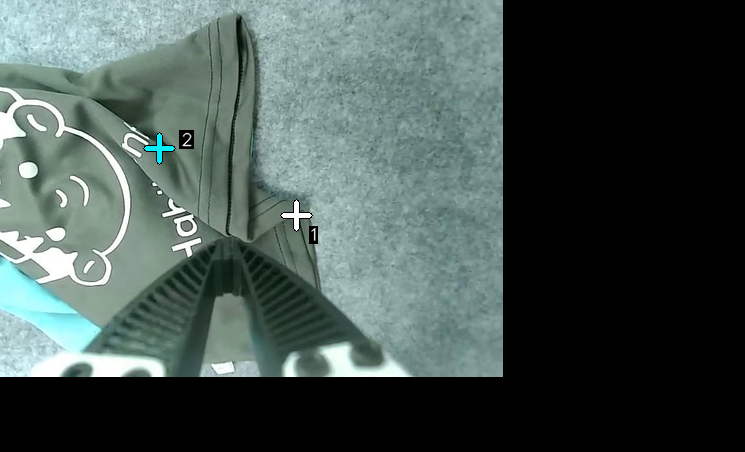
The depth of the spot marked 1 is 24.3 centimeters.
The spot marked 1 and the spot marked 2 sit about 10.1 centimeters from each other.
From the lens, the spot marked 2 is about 22.0 centimeters away.
